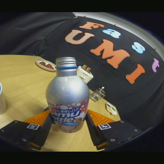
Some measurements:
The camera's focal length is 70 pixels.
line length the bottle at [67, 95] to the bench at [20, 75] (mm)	344
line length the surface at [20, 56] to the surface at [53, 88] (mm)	606
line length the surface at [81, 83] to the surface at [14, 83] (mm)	290
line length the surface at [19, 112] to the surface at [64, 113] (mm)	182
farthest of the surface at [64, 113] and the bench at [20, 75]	bench at [20, 75]
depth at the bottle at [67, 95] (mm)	83
